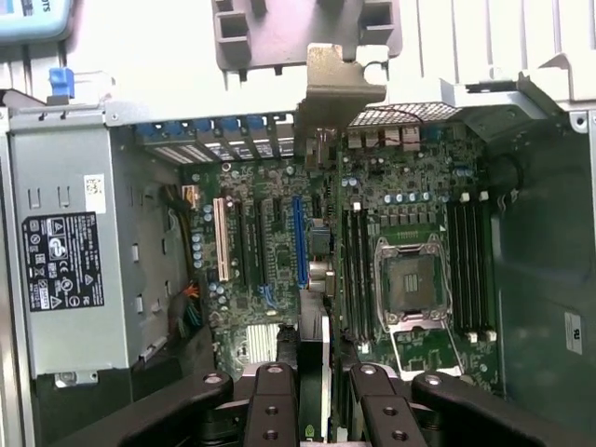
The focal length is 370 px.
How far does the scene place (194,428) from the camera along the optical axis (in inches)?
3.65

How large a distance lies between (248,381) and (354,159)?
313 mm

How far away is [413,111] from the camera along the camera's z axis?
0.29m

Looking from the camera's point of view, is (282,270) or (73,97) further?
(282,270)

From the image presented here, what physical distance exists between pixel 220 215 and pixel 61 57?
25.9 centimetres

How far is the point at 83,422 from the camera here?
24.5 cm

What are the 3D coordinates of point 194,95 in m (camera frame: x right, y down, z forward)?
(-0.067, -0.087, 0.239)

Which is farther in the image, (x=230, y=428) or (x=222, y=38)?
(x=222, y=38)

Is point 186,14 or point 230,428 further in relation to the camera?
point 186,14

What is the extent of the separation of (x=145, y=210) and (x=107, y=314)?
8.9cm

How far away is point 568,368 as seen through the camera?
29.2 cm

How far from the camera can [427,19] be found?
0.41 m

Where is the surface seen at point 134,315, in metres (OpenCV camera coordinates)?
(-0.117, 0.063, 0.262)

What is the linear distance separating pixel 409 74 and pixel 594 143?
8.50 inches

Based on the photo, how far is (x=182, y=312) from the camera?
32.7 cm

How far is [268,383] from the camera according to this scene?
98 mm

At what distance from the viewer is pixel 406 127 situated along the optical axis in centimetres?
36.2
